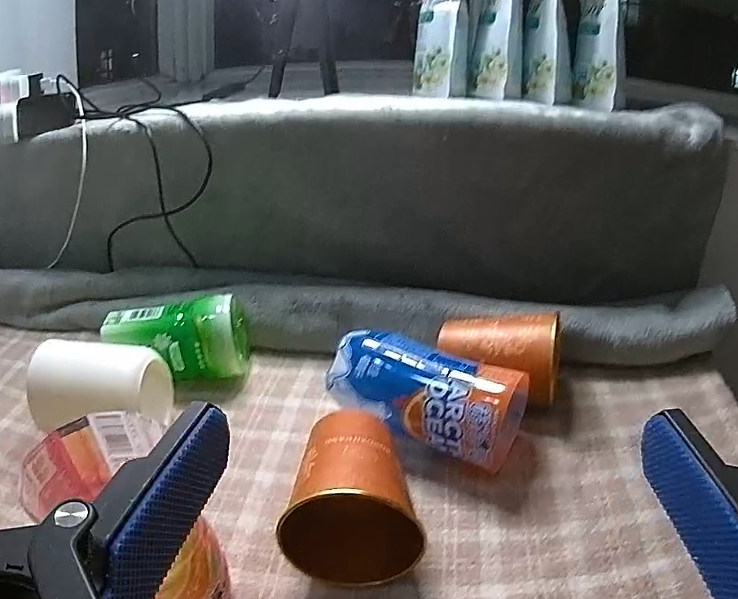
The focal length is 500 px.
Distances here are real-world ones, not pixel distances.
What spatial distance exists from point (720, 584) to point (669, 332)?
1.124 feet

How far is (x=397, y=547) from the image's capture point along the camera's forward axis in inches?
9.44

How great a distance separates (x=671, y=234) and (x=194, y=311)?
16.04 inches

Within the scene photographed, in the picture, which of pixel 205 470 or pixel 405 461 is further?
pixel 405 461

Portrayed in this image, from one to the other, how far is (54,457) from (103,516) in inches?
6.79

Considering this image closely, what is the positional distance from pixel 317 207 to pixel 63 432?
0.277 metres

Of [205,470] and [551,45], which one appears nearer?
[205,470]

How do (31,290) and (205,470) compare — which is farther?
(31,290)

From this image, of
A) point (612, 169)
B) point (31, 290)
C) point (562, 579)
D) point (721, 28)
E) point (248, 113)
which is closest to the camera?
point (562, 579)

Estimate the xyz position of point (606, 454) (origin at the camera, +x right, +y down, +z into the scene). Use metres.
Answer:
(0.155, 0.107, 0.297)

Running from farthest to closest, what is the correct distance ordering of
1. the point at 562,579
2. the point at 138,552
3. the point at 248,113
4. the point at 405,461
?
the point at 248,113
the point at 405,461
the point at 562,579
the point at 138,552

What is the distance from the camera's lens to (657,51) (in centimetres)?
94.9

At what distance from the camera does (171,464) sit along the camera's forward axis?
3.50 inches

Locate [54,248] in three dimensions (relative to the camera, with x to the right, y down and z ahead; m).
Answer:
(-0.355, -0.050, 0.482)

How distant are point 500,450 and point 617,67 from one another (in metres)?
0.434

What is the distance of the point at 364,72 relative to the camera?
1.076 m

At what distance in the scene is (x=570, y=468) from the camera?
0.292 metres

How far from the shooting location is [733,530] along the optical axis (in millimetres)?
61

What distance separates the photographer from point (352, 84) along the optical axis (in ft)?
3.469

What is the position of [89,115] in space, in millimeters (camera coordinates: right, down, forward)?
(-297, -183, 438)

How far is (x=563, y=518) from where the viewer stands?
0.259 metres

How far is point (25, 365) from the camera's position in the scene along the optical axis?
0.402 m

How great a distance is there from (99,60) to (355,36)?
1.932ft
